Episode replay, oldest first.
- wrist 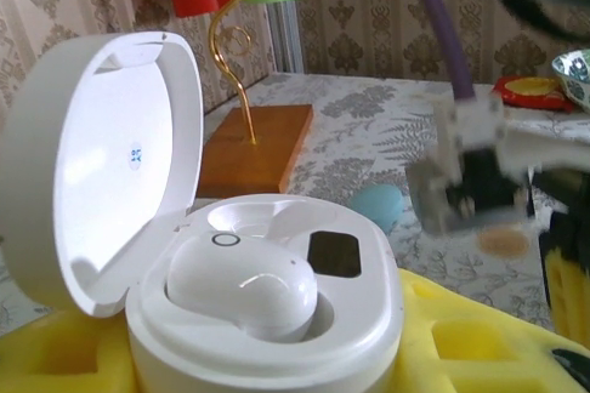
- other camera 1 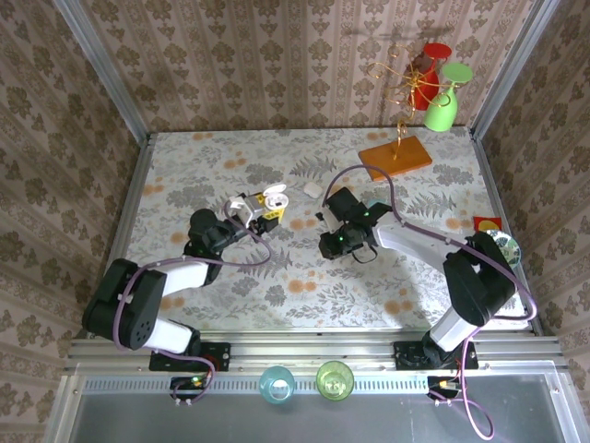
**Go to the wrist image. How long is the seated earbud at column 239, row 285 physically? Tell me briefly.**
close to 22 millimetres

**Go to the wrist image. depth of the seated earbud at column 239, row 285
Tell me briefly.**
The depth is 61 millimetres.

